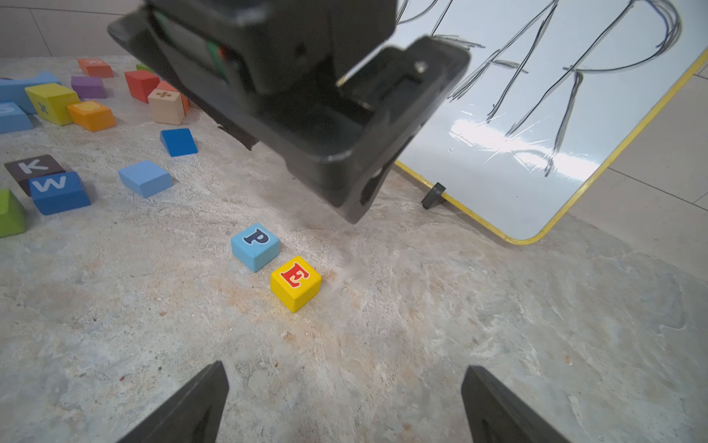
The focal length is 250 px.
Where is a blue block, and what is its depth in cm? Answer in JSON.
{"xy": [254, 243], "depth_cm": 20.8}
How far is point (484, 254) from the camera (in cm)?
29.2
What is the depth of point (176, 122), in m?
0.341
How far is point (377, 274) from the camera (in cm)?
23.9
